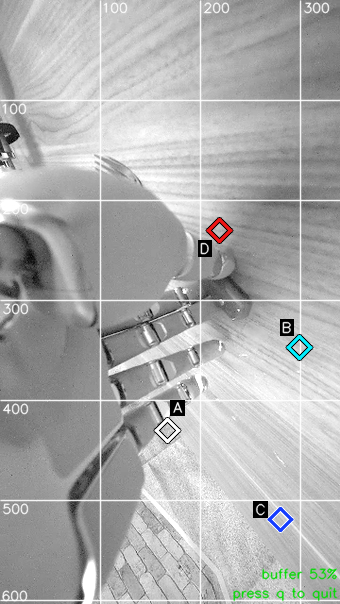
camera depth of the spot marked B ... 129mm
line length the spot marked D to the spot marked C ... 341mm
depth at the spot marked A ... 494mm
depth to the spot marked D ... 139mm
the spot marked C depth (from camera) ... 251mm
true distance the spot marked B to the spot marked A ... 459mm
